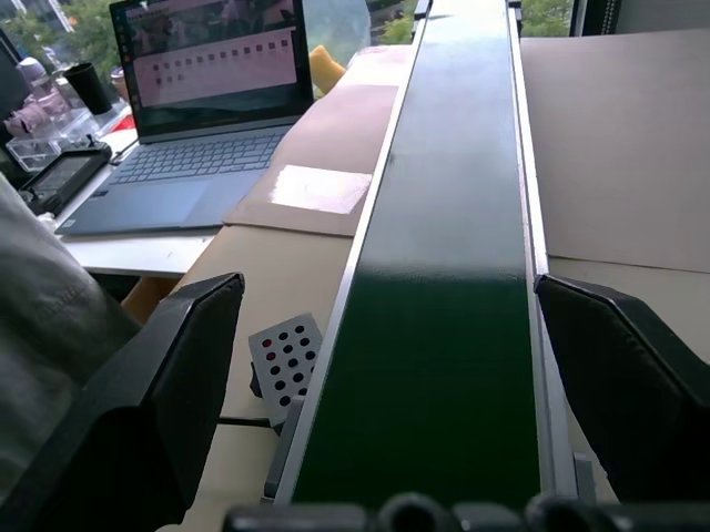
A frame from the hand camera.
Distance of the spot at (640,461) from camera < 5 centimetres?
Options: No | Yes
No
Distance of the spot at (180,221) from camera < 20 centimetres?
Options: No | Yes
No
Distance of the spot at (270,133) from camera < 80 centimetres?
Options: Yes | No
Yes
